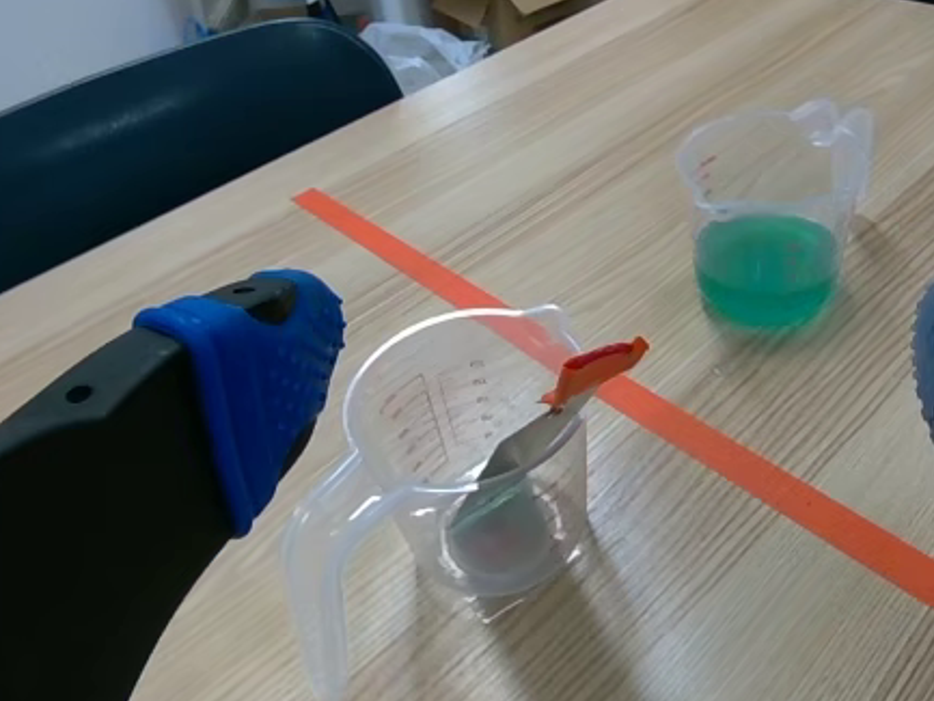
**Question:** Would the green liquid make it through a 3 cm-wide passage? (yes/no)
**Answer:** no

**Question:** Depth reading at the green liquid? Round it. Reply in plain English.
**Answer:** In camera coordinates, the green liquid has a depth of 42 cm.

